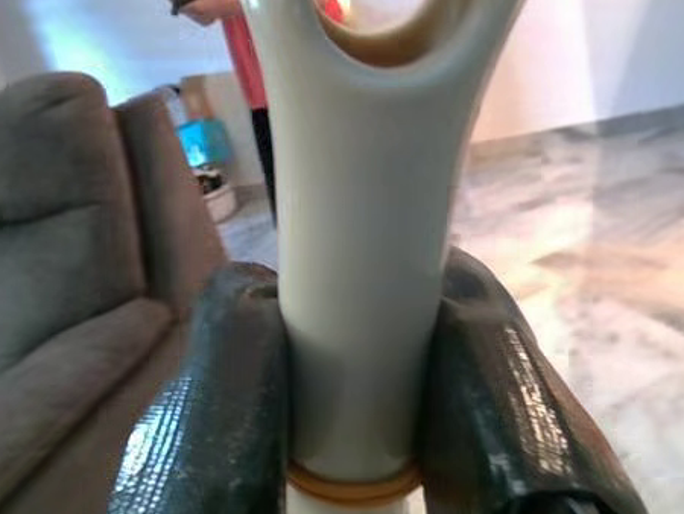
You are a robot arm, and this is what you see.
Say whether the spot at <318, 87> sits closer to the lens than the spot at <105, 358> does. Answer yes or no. Yes
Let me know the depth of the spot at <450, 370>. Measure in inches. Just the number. 3.0
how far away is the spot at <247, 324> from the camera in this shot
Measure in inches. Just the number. 2.9
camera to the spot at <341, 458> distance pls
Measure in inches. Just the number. 3.4
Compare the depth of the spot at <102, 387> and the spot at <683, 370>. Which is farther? spot at <683, 370>
